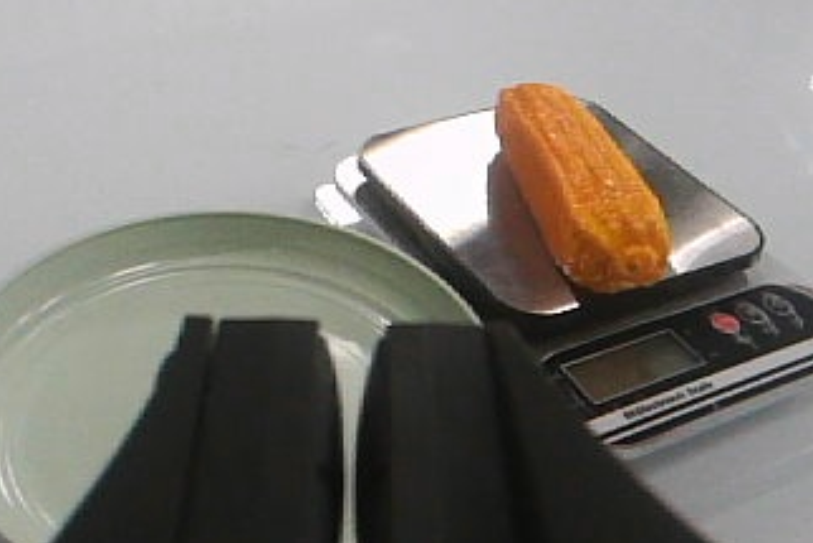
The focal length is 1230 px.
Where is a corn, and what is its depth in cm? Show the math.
Location: (594, 205)
Opposite edges: (531, 209), (630, 160)
Size in pixels = sqrt((630 - 531)^2 + (209 - 160)^2) = 110 px
Actual size: about 4.4 cm
Distance = focal length * actual size / size in pixels = 1230 * 4.4 / 110 = 49.2 cm
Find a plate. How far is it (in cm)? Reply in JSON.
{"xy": [51, 369], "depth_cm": 46.1}
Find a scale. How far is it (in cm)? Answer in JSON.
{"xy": [695, 349], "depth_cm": 48.1}
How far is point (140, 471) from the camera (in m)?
0.089
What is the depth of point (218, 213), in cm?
52.2
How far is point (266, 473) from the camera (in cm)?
8.8
